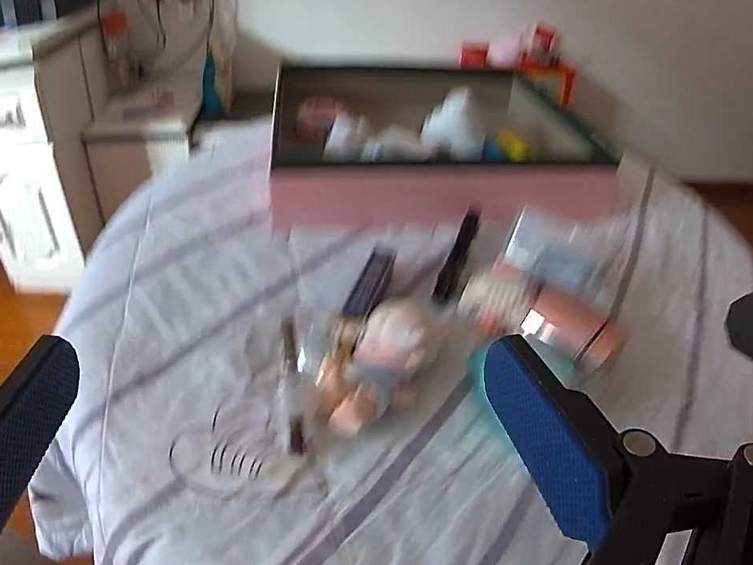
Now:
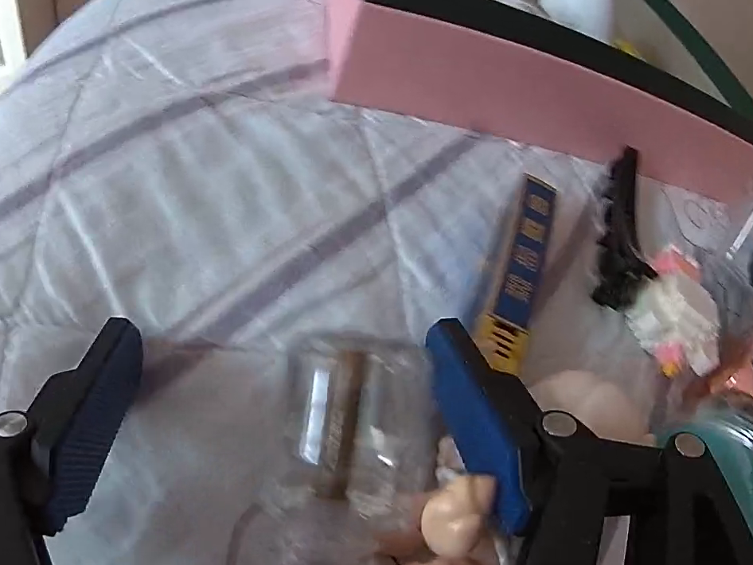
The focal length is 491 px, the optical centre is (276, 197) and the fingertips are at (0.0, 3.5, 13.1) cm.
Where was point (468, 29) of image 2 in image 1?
[333, 172]
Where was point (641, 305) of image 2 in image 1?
[463, 296]
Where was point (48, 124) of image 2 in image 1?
[123, 261]
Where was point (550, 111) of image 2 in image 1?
[415, 200]
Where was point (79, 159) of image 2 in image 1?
[142, 273]
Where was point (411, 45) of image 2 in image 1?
[304, 189]
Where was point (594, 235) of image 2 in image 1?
[442, 265]
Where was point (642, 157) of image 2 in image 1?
[495, 210]
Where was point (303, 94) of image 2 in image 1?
[255, 227]
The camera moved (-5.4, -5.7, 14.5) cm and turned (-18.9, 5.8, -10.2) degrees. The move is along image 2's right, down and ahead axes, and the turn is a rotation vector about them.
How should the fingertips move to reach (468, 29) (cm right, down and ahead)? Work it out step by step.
Match in image 1: (333, 172)
Lens distortion: too large to triangulate
Depth ≈ 16.5 cm
Right of the camera ≈ 7.1 cm
Down from the camera ≈ -6.3 cm
Offset = (right, down, depth) - fingertips = (7.1, -6.3, 16.5) - (0.0, 3.5, 13.1) = (7.1, -9.8, 3.4) cm
Is that point where the fingertips would close? no
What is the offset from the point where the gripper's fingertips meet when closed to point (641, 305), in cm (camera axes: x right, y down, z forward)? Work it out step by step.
Match in image 1: (463, 296)
Lens distortion: too large to triangulate
Depth ≈ 13.8 cm
Right of the camera ≈ 13.2 cm
Down from the camera ≈ 3.9 cm
Offset = (right, down, depth) - fingertips = (13.2, 3.9, 13.8) - (0.0, 3.5, 13.1) = (13.2, 0.4, 0.7) cm
Is that point where the fingertips would close? no
